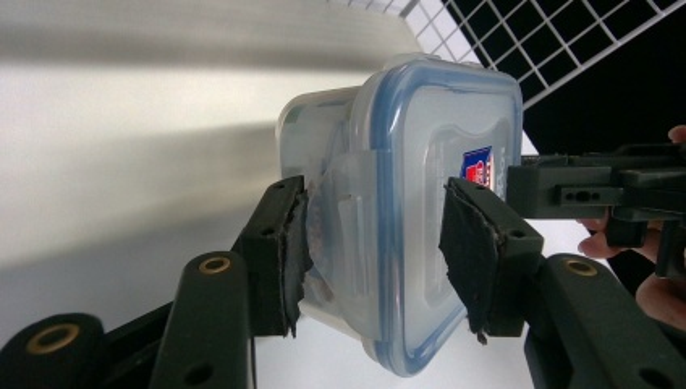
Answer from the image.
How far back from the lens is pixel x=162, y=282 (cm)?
About 14.9 centimetres

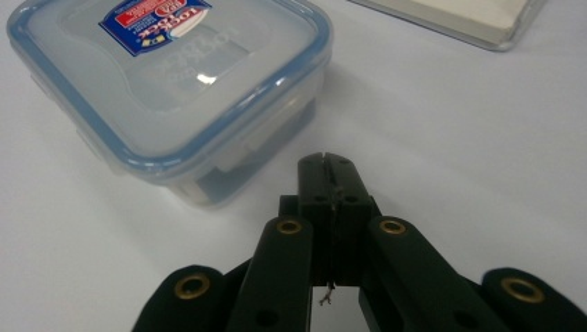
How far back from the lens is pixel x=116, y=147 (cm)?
About 9.3 centimetres

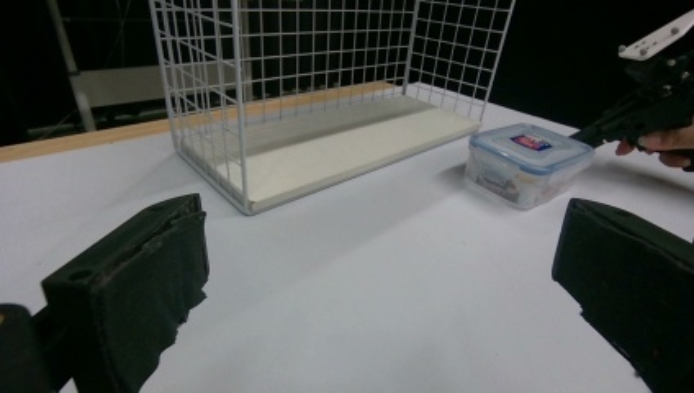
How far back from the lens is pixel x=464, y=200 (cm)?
About 36.8 centimetres

